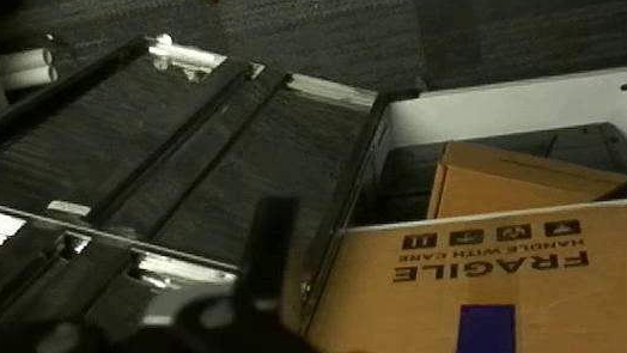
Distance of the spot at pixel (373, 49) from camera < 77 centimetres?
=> no
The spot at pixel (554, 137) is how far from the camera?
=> Estimated at 144.3 centimetres.
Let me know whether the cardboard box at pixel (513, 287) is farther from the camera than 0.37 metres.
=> yes
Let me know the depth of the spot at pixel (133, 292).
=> Around 83.6 centimetres.
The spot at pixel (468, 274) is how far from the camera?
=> Looks like 89.6 centimetres.
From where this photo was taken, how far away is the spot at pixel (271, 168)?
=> Somewhere near 116.6 centimetres.
